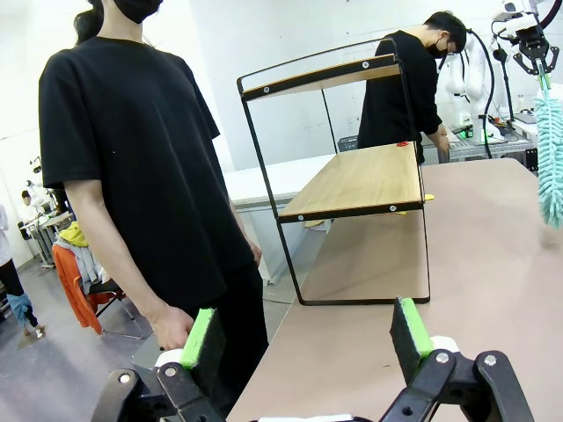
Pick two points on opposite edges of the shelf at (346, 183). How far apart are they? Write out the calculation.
Actual span ~ 19.9 cm
Edge pixels: (302, 189), (420, 174)
Apparent span = sqrt((420 - 302)**2 + (189 - 174)**2) = 119 px
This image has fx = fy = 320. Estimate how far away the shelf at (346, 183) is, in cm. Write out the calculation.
Depth = focal length * actual span / apparent span = 320 * 19.9 / 119 = 53.5 cm
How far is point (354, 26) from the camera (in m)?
3.12
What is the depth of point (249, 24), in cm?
246.4
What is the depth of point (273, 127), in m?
2.54
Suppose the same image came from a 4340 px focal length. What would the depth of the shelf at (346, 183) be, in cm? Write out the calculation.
Depth = focal length * actual span / apparent span = 4340 * 19.9 / 119 = 725.8 cm
